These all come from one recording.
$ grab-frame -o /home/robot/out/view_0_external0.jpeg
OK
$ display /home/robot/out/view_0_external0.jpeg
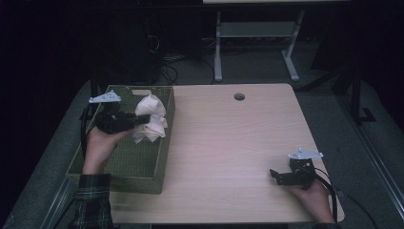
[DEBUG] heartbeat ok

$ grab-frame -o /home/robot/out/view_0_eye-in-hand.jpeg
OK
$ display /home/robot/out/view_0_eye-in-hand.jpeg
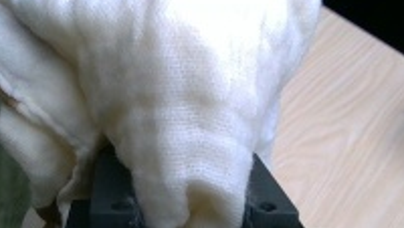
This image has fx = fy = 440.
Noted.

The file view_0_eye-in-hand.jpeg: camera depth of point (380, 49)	62 centimeters
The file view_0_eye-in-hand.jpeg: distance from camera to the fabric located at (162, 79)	8 centimeters
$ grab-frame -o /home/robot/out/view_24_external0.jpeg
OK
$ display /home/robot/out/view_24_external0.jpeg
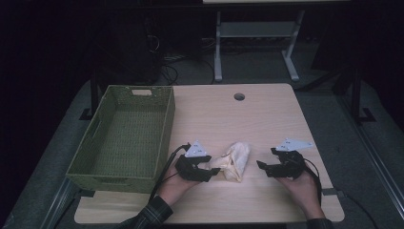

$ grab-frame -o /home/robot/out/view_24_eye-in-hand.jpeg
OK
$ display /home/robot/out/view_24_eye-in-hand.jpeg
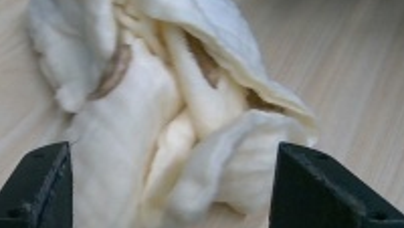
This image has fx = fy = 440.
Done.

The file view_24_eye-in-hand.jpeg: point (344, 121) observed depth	21 centimeters
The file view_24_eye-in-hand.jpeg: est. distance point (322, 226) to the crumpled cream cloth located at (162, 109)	8 centimeters
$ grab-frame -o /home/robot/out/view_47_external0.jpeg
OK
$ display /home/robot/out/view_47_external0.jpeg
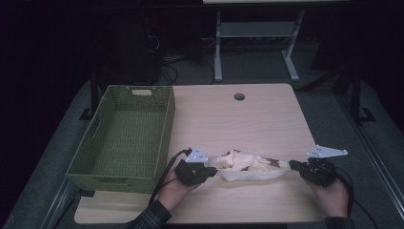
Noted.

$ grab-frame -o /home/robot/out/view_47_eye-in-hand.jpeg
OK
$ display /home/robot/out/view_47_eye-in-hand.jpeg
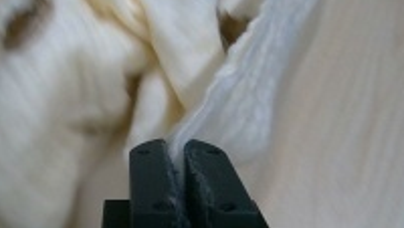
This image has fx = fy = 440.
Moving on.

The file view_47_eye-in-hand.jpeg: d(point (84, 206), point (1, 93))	5 centimeters
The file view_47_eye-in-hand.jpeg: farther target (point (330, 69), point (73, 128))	Point (330, 69)
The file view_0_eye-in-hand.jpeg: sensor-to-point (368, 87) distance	55 centimeters
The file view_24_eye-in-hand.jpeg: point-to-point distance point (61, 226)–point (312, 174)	5 centimeters
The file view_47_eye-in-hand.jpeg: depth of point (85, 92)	15 centimeters
